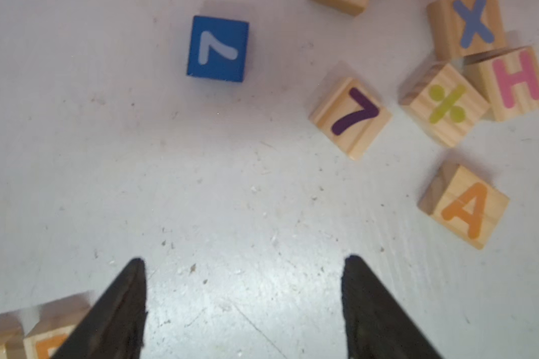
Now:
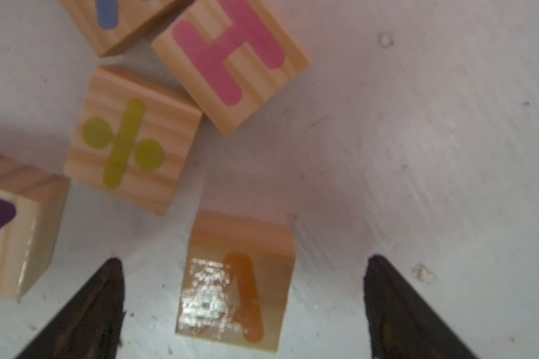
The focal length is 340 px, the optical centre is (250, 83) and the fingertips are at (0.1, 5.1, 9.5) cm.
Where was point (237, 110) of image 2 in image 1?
[509, 111]
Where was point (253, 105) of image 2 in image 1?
[518, 112]
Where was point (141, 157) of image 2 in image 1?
[453, 114]
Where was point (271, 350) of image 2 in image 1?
[477, 247]
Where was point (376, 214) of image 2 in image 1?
out of view
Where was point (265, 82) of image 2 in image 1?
[527, 104]
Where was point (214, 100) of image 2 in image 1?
[500, 102]
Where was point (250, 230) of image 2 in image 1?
[488, 176]
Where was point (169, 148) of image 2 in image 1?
[468, 115]
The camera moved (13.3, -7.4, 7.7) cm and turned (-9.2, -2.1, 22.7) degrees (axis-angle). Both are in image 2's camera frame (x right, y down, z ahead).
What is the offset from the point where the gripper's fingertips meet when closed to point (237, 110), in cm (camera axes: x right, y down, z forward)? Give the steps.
Match in image 1: (509, 111)
Lens distortion: small
With the camera's turn undone = (509, 111) rotated by (9.2, 2.1, -22.7) degrees = (515, -53)
Parallax in x = 515 − 237 = 278 px
Pixels from centre = 515 − 250 = 265 px
Depth = (focal length × move right − pixels from centre × move ahead) ÷ parallax = (340 × 13.3 − 265 × 7.7) ÷ 278 = (4522 − 2040.5) ÷ 278 = 2481.5 ÷ 278 = 8.9 cm
Right of the camera = (x − centre x) × depth ÷ focal length = (237 − 250) × 8.9 ÷ 340 = -0.3 cm
Down from the camera = (y − centre y) × depth ÷ focal length = (110 − 83) × 8.9 ÷ 340 = 0.7 cm
From the fingertips = (right, down, depth) − fingertips = (-0.3, 0.7, 8.9) − (0.1, 5.1, 9.5) = (-0.4, -4.4, -0.6) cm
If I closed now, would that point be between the fingertips? no
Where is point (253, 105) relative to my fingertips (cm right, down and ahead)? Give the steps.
Match in image 1: (518, 112)
Lens distortion: small
With the camera's turn undone = (518, 112) rotated by (9.2, 2.1, -22.7) degrees = (524, -56)
Parallax in x = 524 − 253 = 271 px
Pixels from centre = 524 − 250 = 274 px
Depth = (focal length × move right − pixels from centre × move ahead) ÷ parallax = (340 × 13.3 − 274 × 7.7) ÷ 271 = (4522 − 2109.8) ÷ 271 = 2412.2 ÷ 271 = 8.9 cm
Right of the camera = (x − centre x) × depth ÷ focal length = (253 − 250) × 8.9 ÷ 340 = 0.1 cm
Down from the camera = (y − centre y) × depth ÷ focal length = (105 − 83) × 8.9 ÷ 340 = 0.6 cm
From the fingertips = (right, down, depth) − fingertips = (0.1, 0.6, 8.9) − (0.1, 5.1, 9.5) = (0.0, -4.5, -0.6) cm
If I closed now, would that point be between the fingertips? no
